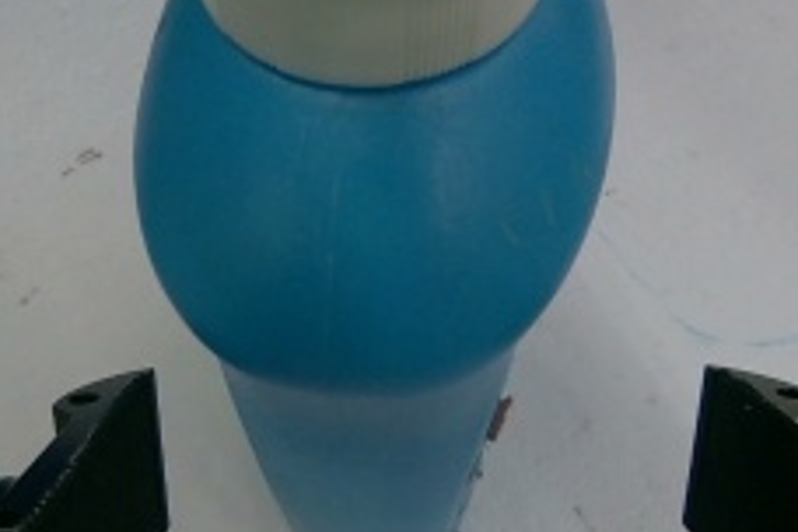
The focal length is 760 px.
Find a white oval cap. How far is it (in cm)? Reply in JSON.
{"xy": [355, 15], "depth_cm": 6.0}
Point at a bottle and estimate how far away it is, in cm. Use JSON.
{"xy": [376, 117], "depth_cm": 6.8}
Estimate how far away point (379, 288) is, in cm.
7.3
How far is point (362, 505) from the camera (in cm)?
12.8
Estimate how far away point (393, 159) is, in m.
0.07
